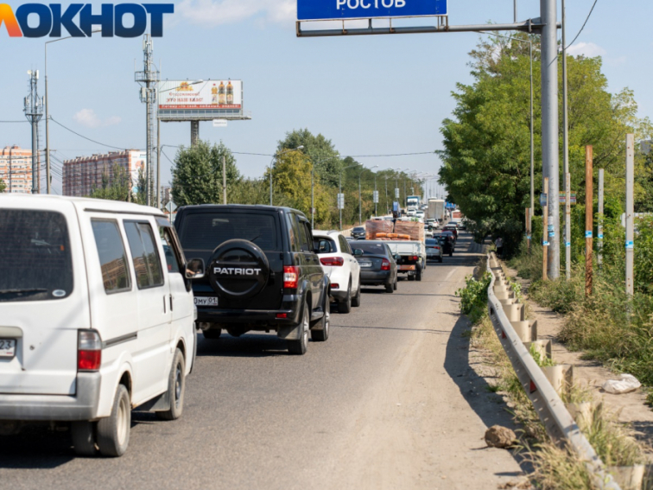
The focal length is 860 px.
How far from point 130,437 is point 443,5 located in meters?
14.2

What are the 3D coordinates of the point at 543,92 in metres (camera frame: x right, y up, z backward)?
(5.33, 3.73, -21.13)

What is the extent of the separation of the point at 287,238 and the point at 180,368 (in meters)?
4.08

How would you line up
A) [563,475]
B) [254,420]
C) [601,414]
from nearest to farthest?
1. [563,475]
2. [601,414]
3. [254,420]

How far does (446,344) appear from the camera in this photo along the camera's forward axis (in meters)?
13.7

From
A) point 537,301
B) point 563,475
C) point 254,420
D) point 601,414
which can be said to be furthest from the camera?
point 537,301

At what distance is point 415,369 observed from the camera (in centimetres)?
1103

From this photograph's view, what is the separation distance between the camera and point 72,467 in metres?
6.04

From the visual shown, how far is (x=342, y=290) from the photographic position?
18.8 metres

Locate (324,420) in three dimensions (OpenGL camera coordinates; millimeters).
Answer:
(-20, -1582, -7754)

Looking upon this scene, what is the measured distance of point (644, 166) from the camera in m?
67.0

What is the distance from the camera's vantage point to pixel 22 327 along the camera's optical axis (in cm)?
565

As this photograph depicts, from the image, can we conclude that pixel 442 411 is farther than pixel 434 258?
No

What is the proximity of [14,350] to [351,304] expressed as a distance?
15256mm

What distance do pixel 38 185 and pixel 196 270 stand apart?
4020 centimetres

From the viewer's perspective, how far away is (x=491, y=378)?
1008cm

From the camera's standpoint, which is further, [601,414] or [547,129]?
[547,129]

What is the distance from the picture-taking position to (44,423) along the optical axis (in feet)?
18.8

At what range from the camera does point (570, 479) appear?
4.95m

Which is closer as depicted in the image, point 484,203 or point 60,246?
point 60,246

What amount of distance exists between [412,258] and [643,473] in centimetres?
2774

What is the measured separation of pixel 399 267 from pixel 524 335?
898 inches

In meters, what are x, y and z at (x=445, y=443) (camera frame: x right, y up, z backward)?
(0.97, -1.62, -7.00)
